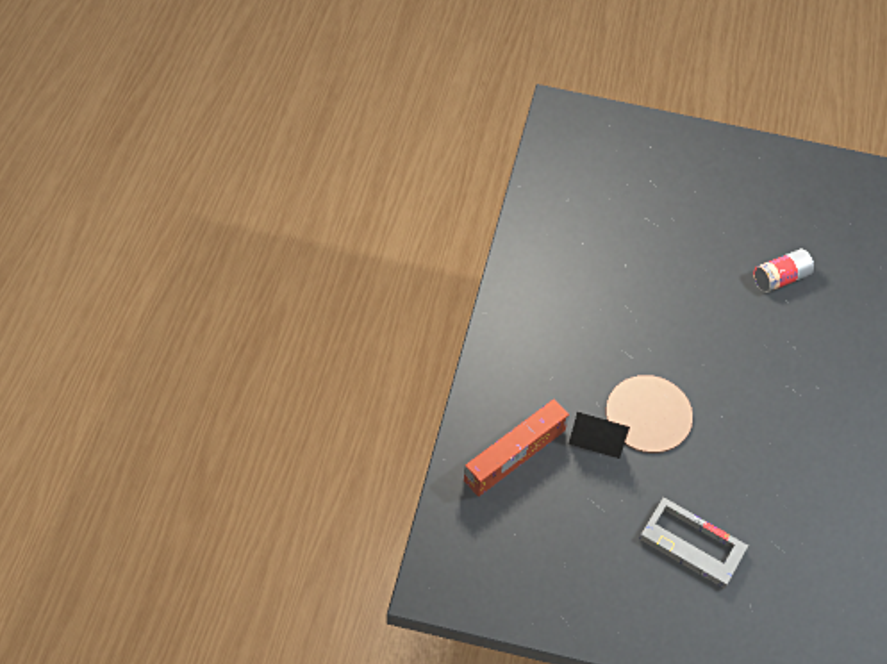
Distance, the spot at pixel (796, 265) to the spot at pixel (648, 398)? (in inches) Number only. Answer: 9.8
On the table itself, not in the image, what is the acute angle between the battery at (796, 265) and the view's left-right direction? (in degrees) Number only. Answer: 25
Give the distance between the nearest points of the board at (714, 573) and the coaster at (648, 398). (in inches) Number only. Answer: 2.3
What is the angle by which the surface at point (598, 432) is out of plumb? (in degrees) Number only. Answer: 16
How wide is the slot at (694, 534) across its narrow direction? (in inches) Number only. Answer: 1.0
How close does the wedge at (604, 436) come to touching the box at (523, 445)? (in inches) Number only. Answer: 0.3
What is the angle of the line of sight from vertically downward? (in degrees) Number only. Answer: 33
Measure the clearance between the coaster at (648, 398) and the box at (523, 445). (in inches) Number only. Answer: 1.9
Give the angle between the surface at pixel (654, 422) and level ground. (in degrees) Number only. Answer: 0
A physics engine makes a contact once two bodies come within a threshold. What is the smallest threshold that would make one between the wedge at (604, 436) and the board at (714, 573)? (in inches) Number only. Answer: 2.5
